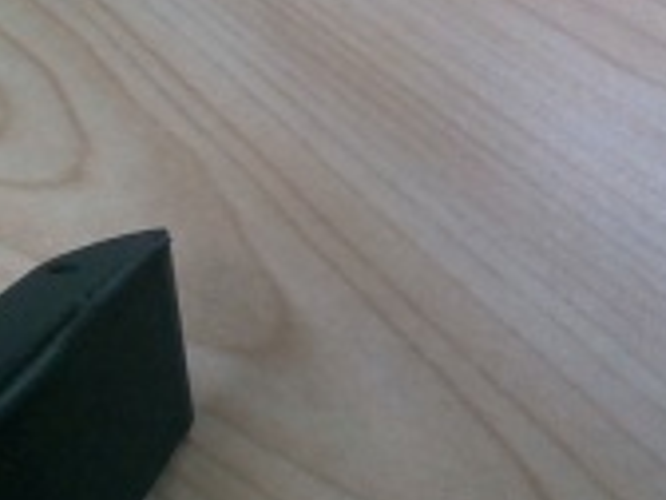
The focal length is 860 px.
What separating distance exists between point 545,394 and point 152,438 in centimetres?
5.5

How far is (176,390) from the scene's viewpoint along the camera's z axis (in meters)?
0.097

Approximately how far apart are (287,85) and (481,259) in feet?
0.150

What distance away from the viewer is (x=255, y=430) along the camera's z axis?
12.7 cm

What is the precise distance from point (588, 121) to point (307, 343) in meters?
0.057

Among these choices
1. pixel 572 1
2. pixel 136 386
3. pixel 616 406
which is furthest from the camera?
pixel 572 1

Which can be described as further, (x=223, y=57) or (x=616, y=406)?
(x=223, y=57)

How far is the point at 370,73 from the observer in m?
0.147

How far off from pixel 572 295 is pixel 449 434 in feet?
0.089

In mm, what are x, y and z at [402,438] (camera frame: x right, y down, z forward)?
(10, 26, 122)

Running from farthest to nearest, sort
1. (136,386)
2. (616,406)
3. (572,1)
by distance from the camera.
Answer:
(572,1) → (616,406) → (136,386)

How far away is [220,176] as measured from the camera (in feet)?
0.473

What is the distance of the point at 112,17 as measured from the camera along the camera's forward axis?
161 millimetres

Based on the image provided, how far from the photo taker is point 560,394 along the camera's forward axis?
4.72 inches

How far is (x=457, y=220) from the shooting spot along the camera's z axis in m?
0.133

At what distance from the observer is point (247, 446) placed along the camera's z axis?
126 mm

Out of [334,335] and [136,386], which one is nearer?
[136,386]

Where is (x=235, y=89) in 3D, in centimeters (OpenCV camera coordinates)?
(-1.6, -2.7, 15.0)

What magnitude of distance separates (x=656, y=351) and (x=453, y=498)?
1.38 inches

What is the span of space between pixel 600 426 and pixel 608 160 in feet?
0.139

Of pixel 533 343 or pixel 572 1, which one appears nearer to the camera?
pixel 533 343

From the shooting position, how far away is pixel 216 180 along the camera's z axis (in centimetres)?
14.4

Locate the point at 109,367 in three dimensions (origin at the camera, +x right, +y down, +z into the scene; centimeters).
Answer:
(-1.9, 1.0, 8.3)
